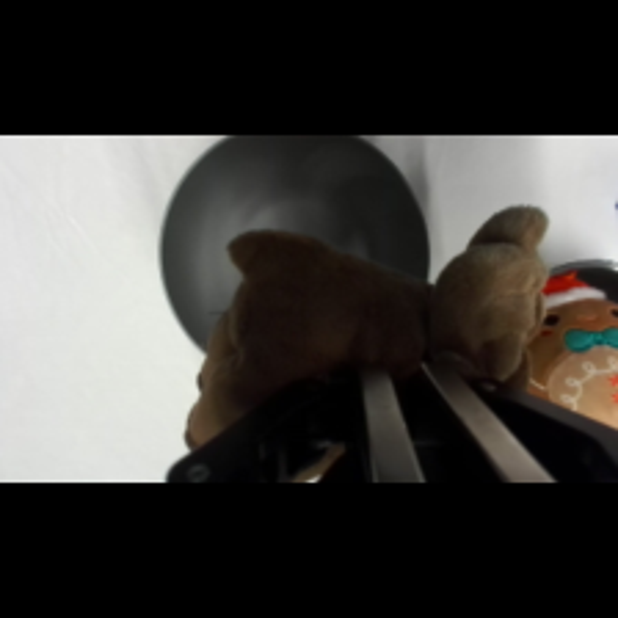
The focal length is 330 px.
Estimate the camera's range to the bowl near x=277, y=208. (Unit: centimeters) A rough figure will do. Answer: Its depth is about 26 centimeters.
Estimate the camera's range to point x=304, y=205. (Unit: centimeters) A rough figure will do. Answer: Its depth is about 26 centimeters.
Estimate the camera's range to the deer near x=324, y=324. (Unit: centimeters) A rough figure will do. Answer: Its depth is about 12 centimeters.
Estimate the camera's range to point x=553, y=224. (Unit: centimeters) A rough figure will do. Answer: Its depth is about 27 centimeters.
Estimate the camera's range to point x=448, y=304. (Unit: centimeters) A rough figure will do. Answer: Its depth is about 12 centimeters.
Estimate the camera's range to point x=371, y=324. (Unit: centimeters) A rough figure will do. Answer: Its depth is about 12 centimeters.
